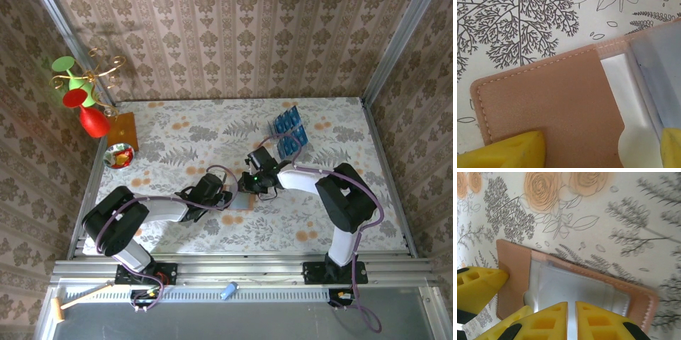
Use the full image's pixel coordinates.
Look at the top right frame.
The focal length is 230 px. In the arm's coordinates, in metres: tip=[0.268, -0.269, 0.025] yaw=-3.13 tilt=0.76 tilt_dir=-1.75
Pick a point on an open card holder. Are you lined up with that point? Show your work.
Open card holder: pixel (567, 110)
Where the gripper would land if lowered straight down: (598, 139)
Error right in the image: about -0.015 m
Error up in the image: about 0.013 m
Image right, in the arm's axes = (cos(yaw), sin(yaw)) = (cos(-3.13), sin(-3.13)) = (-1.000, -0.012)
Image up, in the arm's axes = (-sin(yaw), cos(yaw)) = (0.012, -1.000)
Move = error right * image right + error up * image up = -0.015 * (-1.000, -0.012) + 0.013 * (0.012, -1.000) = (0.015, -0.013) m
New position = tip + move = (0.268, -0.269) + (0.015, -0.013) = (0.283, -0.282) m
Distance to move = sqrt(0.015^2 + (-0.013)^2) = 0.01985 m
Lined up (within 0.02 m)? 0.01985 < 0.02, so yes
